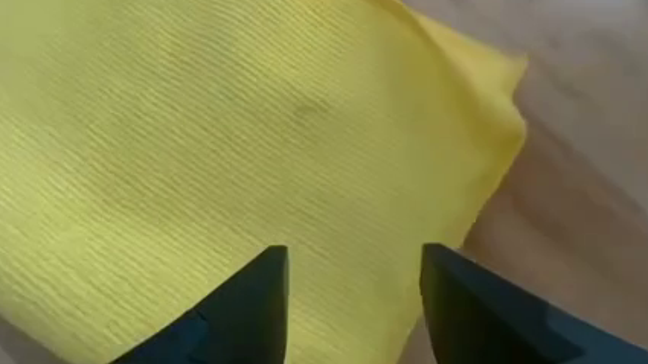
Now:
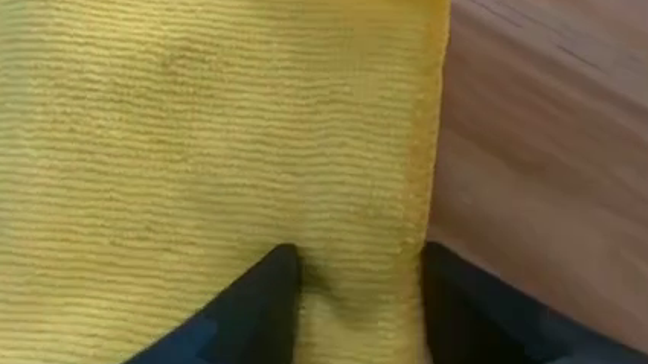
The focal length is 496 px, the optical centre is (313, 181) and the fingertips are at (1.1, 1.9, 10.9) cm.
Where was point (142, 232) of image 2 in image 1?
[223, 209]
